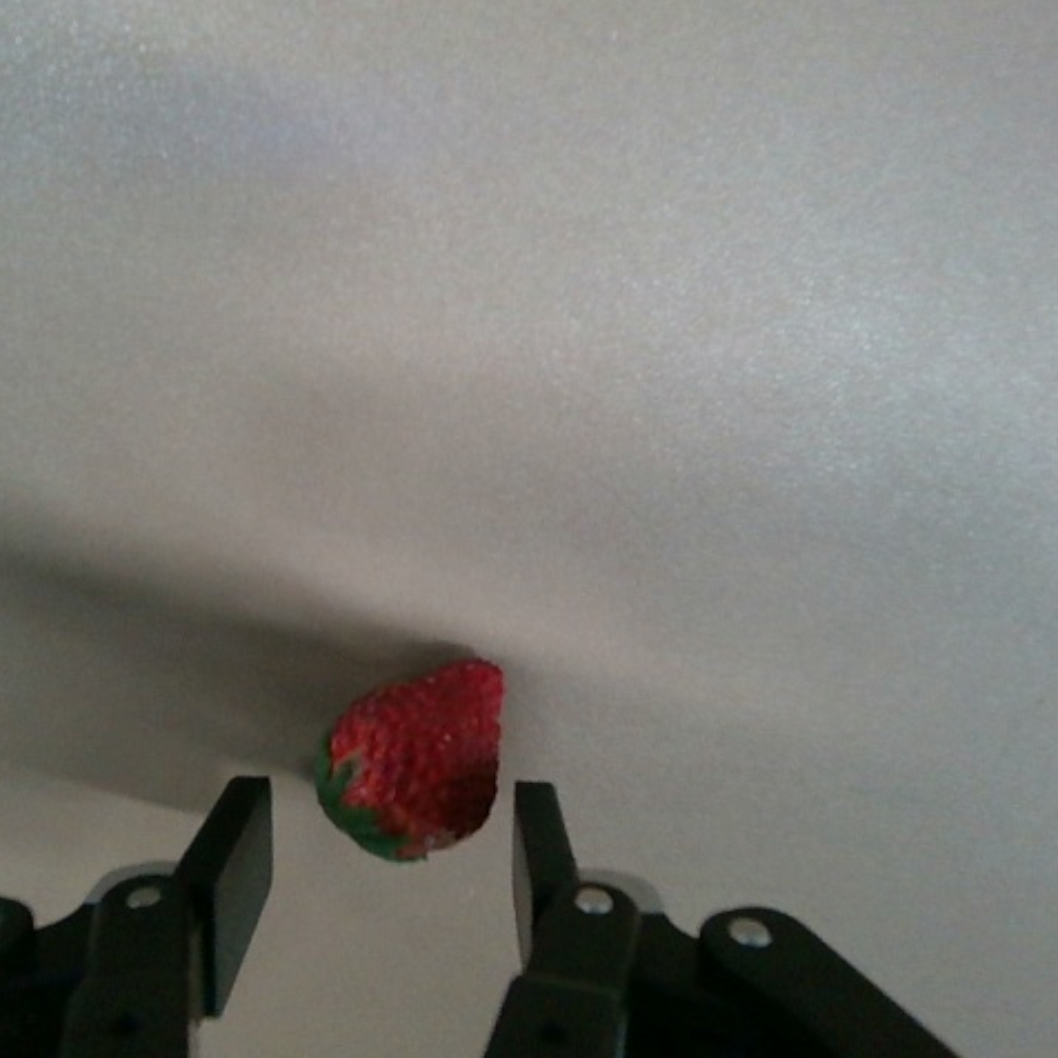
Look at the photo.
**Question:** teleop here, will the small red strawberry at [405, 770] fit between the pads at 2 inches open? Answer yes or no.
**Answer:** Yes.

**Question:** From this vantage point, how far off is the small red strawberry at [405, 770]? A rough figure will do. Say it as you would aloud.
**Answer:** Six inches.

